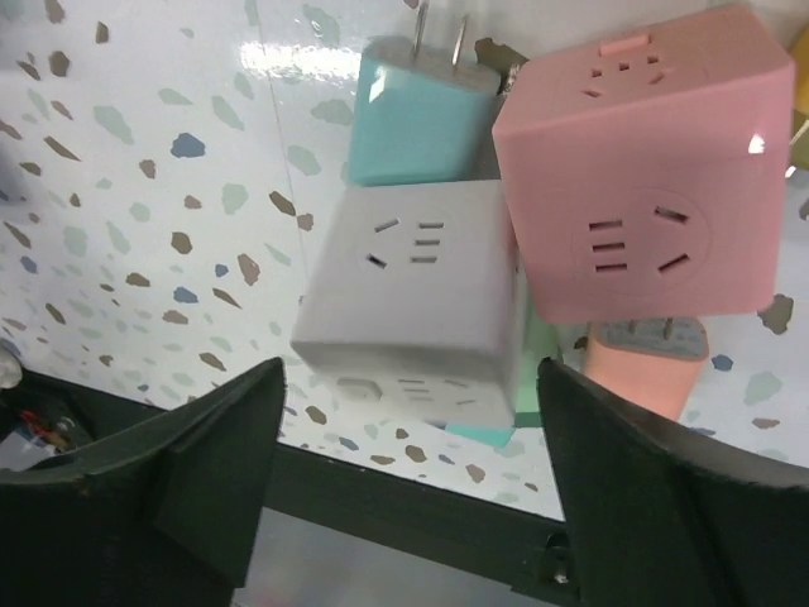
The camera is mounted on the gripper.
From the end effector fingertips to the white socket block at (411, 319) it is 1.2in.
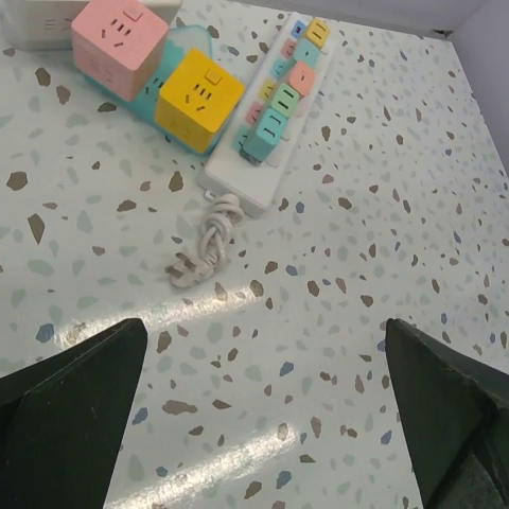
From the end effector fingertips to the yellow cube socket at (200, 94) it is 11.2in.
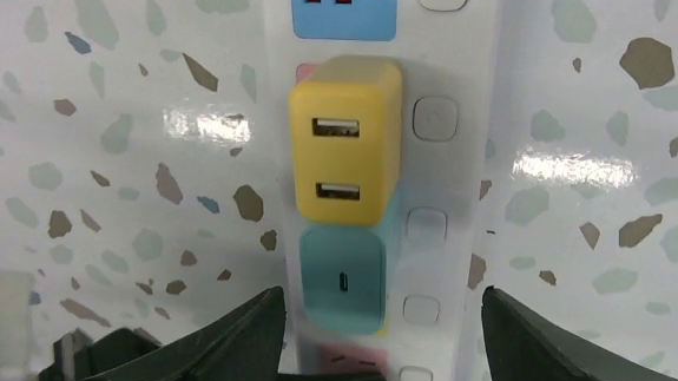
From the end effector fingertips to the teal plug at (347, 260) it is 0.7in.
